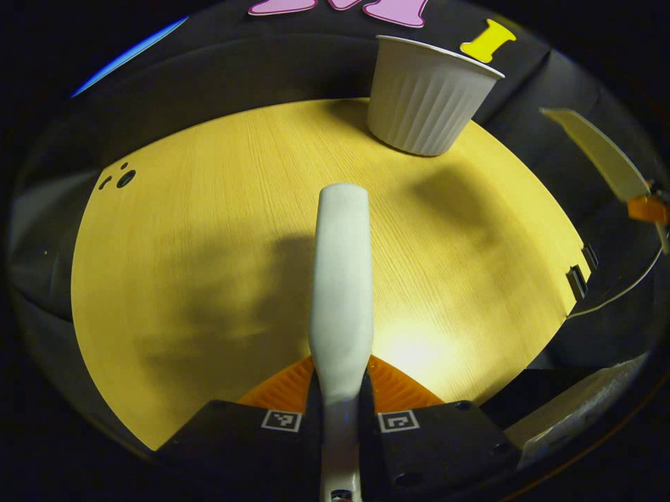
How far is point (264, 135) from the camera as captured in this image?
27.2 centimetres

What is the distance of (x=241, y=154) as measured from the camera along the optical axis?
252 mm

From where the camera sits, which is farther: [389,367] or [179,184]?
[179,184]

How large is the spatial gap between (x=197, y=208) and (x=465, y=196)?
31.9cm

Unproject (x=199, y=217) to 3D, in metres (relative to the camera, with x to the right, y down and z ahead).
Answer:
(-0.146, -0.042, 0.208)

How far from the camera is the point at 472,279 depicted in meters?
0.189

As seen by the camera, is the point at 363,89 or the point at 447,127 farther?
the point at 363,89

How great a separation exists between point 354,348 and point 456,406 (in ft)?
0.186

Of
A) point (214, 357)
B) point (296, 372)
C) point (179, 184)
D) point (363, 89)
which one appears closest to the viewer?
point (296, 372)

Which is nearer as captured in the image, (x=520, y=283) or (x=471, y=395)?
(x=471, y=395)

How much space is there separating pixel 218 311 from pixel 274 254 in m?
0.077

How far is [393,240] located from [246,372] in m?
0.187

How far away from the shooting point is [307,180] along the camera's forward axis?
23.1 cm

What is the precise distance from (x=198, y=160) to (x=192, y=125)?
0.152 meters

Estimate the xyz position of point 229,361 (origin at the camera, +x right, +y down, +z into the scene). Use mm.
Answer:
(-89, 105, 151)

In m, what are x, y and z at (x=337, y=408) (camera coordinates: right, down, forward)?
(0.001, 0.086, 0.083)

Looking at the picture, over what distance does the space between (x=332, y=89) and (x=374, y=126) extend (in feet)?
0.545

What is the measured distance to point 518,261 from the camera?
200 millimetres

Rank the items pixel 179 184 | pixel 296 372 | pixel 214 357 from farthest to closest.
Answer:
pixel 179 184 → pixel 214 357 → pixel 296 372

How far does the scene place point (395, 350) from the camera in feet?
0.521

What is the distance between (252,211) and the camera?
211 mm

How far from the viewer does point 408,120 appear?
0.215m

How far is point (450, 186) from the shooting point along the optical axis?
0.241 meters
